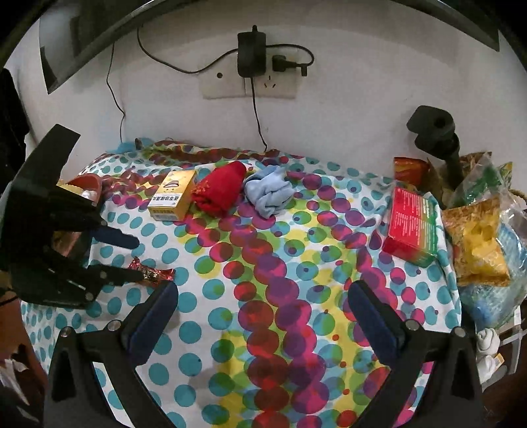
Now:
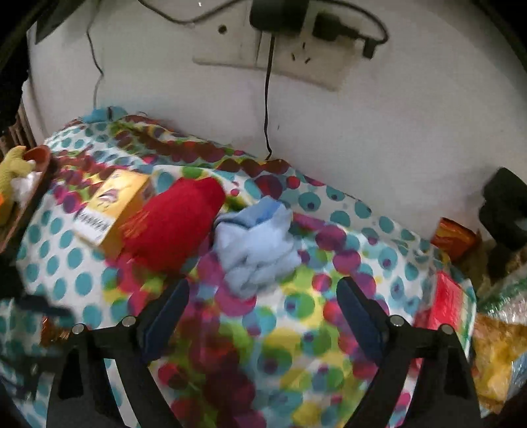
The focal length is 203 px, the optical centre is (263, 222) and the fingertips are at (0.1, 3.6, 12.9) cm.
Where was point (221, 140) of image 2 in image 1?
[232, 146]
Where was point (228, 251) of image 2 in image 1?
[254, 191]
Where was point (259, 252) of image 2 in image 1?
[270, 185]
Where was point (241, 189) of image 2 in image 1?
[254, 166]
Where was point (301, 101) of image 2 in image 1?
[276, 110]
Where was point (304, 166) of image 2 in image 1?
[289, 149]
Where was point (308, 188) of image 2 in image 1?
[294, 161]
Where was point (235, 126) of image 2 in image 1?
[239, 134]
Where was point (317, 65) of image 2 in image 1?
[279, 87]
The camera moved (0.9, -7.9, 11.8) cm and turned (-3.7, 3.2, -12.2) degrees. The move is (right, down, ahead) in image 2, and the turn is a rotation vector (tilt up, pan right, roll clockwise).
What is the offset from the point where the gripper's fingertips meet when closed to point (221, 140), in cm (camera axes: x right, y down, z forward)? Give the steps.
Same point in image 1: (232, 146)
Lens distortion: too large to triangulate
Estimated depth ≈ 25.1 cm
Right of the camera ≈ -5.6 cm
Down from the camera ≈ -11.0 cm
From the fingertips = (right, down, depth) - fingertips = (-5.6, -11.0, 25.1) - (0.1, 3.6, 12.9) = (-5.7, -14.6, 12.2) cm
Would closing now pinch that exact spot? no
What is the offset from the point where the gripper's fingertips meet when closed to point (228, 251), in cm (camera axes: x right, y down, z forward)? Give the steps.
Same point in image 1: (254, 191)
Lens distortion: small
Corrected for the turn = (254, 191) rotated by (3.7, -3.2, 12.2) degrees = (251, 175)
Parallax in y = 175 - 251 = -76 px
Pixels from centre = 175 - 222 = -47 px
Depth = (focal length × move down - pixels from centre × move ahead) / parallax = (203 × (-7.9) - (-47) × 11.8) / (-76) = (-1603.7 - (-554.6)) / (-76) = -1049.1 / (-76) = 13.8 cm
Right of the camera = (x - centre x) × depth / focal length = (228 - 263) × 13.8 / 203 = -2.4 cm
Down from the camera = (y - centre y) × depth / focal length = (251 - 222) × 13.8 / 203 = 2.0 cm
From the fingertips = (right, down, depth) - fingertips = (-2.4, 2.0, 13.8) - (0.1, 3.6, 12.9) = (-2.5, -1.6, 0.9) cm
Would closing now pinch that exact spot? maybe
